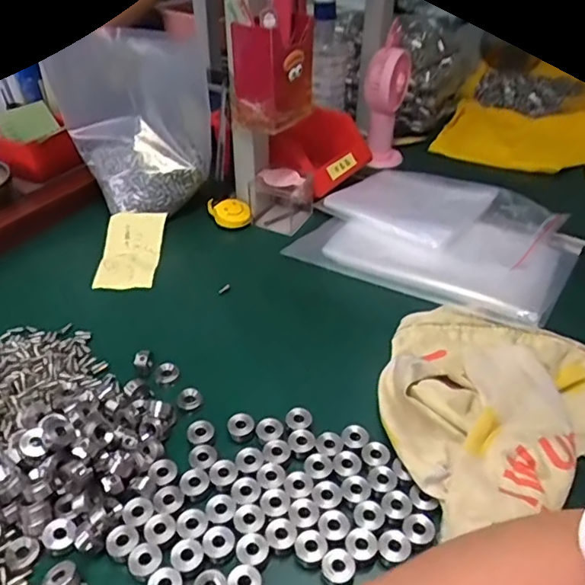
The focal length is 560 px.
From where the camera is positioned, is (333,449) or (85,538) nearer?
(85,538)

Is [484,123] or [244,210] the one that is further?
[484,123]

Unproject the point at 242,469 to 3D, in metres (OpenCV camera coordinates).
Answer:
(-0.035, 0.123, 0.388)

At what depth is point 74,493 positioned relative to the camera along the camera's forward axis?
1.187 ft

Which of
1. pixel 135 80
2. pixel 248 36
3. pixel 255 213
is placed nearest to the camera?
pixel 248 36

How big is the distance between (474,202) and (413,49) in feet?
1.19

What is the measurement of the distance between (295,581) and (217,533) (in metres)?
0.06

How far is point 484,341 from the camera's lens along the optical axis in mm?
474

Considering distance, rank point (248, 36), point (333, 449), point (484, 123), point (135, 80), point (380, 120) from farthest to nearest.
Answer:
point (484, 123)
point (380, 120)
point (135, 80)
point (248, 36)
point (333, 449)

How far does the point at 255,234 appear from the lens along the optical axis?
652mm

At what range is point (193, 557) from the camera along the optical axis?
33.6cm

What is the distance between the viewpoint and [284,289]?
634 millimetres

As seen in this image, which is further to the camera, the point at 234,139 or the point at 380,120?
the point at 380,120

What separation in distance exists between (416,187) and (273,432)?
1.289 ft

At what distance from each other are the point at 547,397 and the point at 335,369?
0.26m

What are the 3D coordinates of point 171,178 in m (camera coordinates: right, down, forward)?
(-0.138, -0.129, 0.635)

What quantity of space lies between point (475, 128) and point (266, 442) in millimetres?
798

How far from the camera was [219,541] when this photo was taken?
13.55 inches

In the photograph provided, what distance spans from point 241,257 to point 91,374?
251 mm

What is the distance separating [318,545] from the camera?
13.48 inches

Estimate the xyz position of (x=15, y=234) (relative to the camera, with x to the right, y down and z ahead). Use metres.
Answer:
(-0.336, -0.070, 0.678)

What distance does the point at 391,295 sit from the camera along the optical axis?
52.4 centimetres

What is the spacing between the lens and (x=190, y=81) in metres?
0.58
